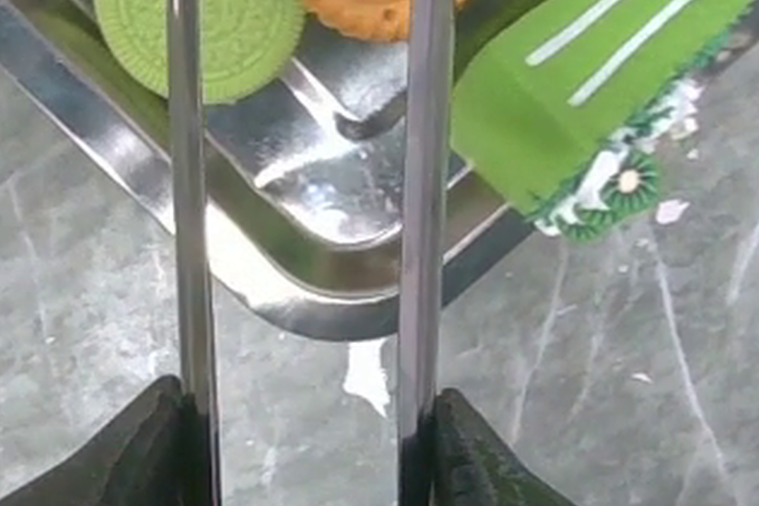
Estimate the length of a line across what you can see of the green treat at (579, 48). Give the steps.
True span ~ 3.6 cm
Edge pixels: (530, 8), (670, 122)
Apparent span = sqrt((670 - 530)**2 + (122 - 8)**2) = 181 px
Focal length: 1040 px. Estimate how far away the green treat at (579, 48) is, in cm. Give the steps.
Distance from the camera = focal length * true span / apparent span = 1040 * 3.6 / 181 = 20.7 cm
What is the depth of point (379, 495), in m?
0.280
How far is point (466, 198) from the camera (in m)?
0.247
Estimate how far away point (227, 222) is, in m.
0.238
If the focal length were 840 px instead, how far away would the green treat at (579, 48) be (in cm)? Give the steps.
Distance from the camera = focal length * true span / apparent span = 840 * 3.6 / 181 = 16.7 cm
